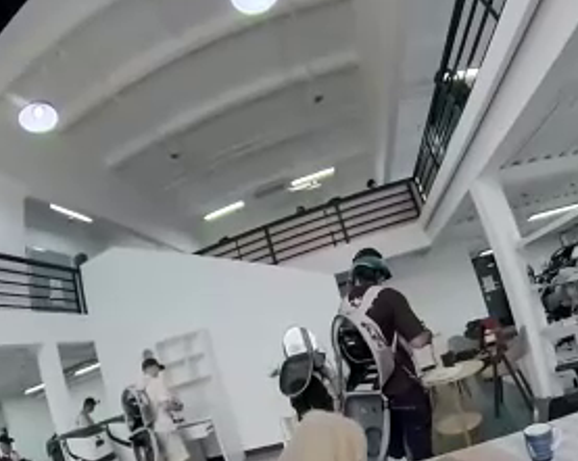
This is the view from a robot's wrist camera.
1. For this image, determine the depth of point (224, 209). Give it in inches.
354.2 in
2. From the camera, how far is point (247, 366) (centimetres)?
377.4 cm
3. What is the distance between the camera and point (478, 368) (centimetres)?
185.1 cm
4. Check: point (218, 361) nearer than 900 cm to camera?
Yes
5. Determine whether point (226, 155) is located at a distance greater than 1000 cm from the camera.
No
